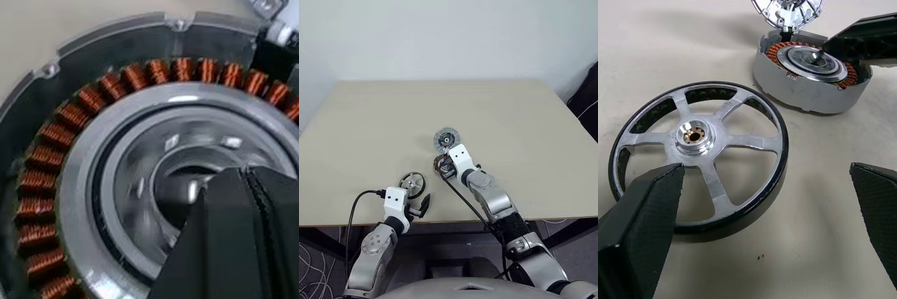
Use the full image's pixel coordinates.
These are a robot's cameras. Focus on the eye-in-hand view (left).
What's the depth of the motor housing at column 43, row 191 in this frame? 11.5 centimeters
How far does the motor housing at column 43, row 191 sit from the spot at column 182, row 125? 3.4 centimeters
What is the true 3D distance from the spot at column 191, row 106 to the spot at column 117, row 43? 2.3 centimeters
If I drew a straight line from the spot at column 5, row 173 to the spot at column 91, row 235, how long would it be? 2.2 centimeters
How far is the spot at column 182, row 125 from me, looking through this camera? 12.2 centimeters
